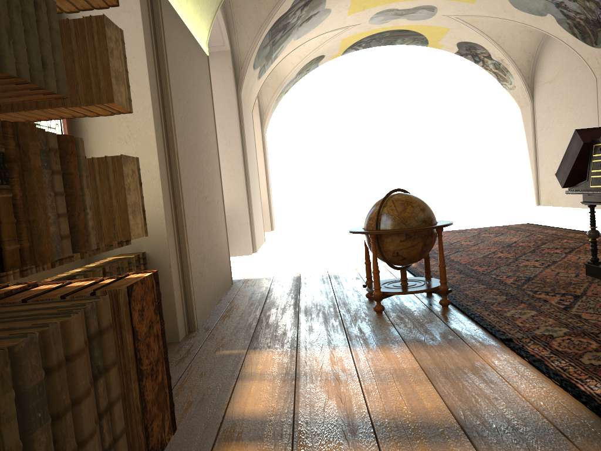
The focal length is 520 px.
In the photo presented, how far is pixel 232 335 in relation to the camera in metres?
5.82

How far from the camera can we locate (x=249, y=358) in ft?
16.1

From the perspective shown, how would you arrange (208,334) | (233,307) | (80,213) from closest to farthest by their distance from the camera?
1. (80,213)
2. (208,334)
3. (233,307)

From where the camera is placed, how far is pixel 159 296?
1834 mm

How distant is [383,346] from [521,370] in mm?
1300

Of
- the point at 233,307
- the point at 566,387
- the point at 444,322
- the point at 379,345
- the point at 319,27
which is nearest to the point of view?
the point at 566,387

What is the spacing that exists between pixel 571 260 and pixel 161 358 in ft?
26.5

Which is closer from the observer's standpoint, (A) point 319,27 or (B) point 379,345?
(B) point 379,345

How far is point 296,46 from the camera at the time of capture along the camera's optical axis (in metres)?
17.4

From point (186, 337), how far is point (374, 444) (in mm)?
3307

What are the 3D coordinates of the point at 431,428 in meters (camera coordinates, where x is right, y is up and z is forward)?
(0.80, -1.18, 3.20)

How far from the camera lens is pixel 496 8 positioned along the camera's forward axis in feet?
56.7

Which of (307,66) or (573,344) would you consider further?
(307,66)

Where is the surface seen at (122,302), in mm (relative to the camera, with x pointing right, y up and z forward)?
(-529, -198, 1545)

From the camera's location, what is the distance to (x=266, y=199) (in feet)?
70.0

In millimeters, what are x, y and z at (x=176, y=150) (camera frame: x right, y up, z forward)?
(-1440, 996, 6036)

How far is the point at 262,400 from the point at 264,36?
38.0 feet

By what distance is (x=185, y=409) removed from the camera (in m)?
3.85

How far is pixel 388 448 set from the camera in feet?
9.85

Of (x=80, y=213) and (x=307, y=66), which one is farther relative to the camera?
(x=307, y=66)

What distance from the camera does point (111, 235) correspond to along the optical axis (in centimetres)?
161

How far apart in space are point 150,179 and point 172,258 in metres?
0.89

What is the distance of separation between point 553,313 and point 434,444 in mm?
3011
